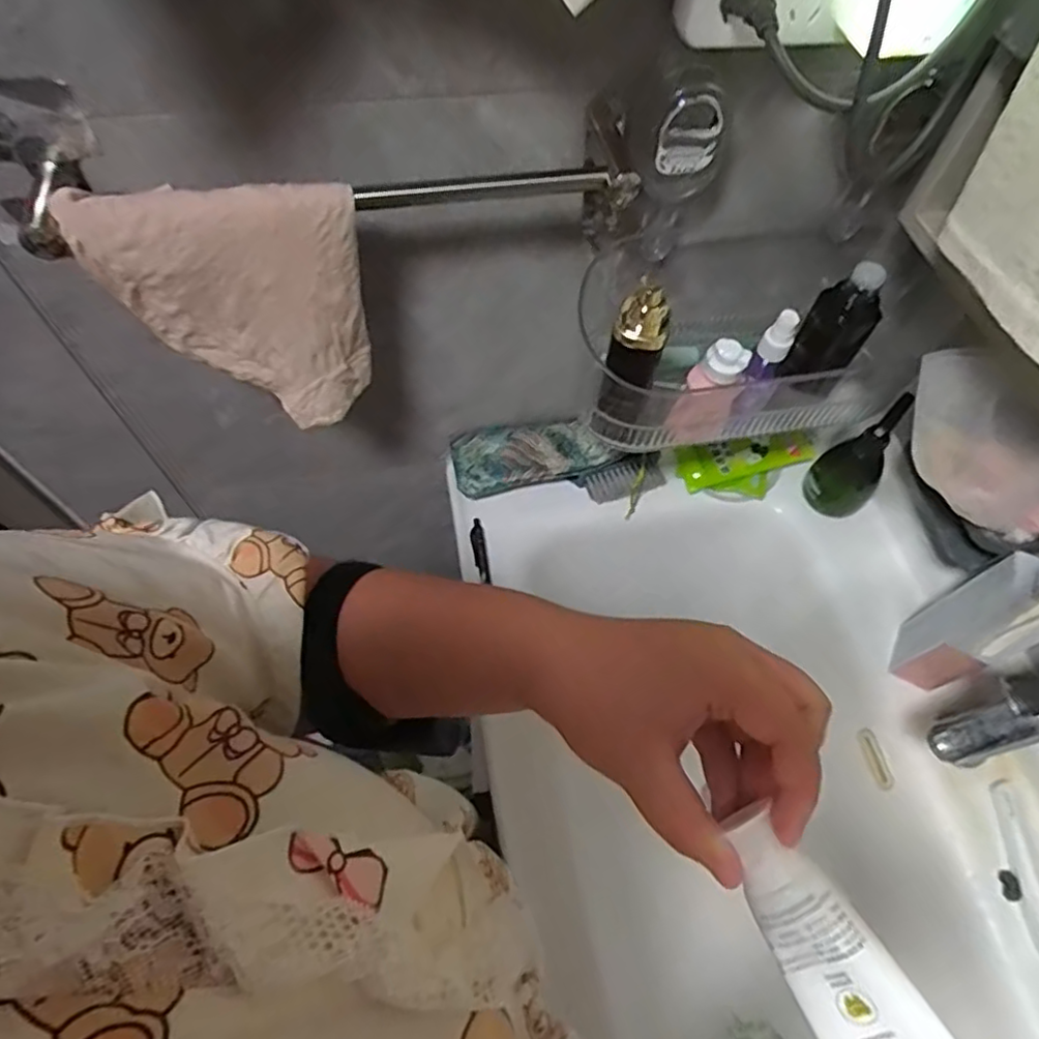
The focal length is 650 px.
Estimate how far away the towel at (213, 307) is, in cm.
47.4
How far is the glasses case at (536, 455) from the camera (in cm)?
72.4
